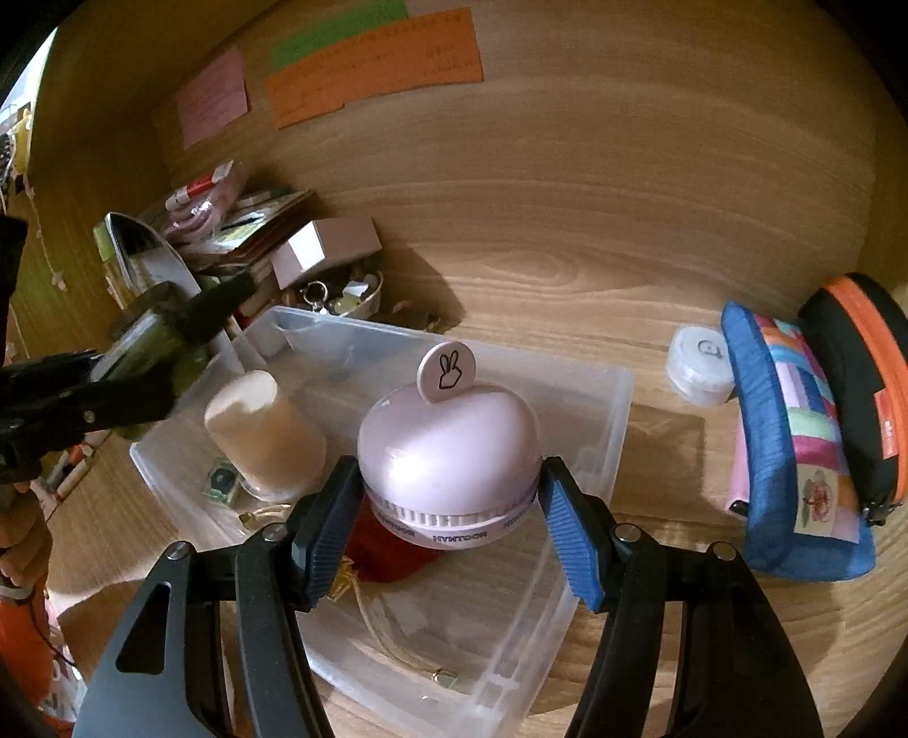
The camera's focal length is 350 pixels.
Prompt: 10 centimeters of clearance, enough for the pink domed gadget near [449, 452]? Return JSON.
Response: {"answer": true}

